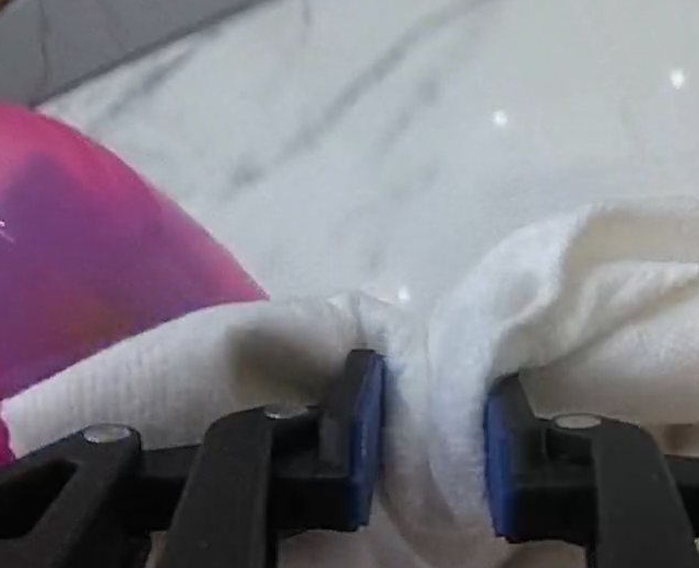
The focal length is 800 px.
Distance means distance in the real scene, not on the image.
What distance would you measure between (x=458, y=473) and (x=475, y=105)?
215mm

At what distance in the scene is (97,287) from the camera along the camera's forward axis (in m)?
0.15

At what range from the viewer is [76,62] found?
2.14m

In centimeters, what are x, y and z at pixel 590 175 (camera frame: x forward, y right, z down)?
(24.9, 7.6, -3.4)

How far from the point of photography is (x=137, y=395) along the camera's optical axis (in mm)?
118

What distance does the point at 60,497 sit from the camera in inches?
3.13

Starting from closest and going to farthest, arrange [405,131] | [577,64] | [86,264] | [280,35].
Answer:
1. [86,264]
2. [577,64]
3. [405,131]
4. [280,35]

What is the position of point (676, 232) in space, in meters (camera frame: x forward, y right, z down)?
(0.134, 0.056, -0.008)

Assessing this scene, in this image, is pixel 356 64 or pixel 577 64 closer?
pixel 577 64

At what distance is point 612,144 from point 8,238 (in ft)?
0.62

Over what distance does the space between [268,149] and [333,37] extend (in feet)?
0.27

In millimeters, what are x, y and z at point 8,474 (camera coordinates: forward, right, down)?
(84, -38, 22)

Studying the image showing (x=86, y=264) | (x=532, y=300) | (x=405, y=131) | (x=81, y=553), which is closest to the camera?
(x=81, y=553)

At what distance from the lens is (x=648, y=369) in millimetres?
129

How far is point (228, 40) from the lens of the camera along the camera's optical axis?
1.679 ft

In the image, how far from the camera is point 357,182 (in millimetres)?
322

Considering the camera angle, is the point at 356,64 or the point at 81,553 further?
the point at 356,64

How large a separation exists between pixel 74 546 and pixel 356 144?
0.926ft

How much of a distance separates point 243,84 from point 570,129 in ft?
0.77

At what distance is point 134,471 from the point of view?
0.299ft

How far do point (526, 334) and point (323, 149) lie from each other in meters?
0.24

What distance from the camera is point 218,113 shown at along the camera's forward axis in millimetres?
446

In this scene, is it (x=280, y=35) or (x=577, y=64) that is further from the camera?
(x=280, y=35)
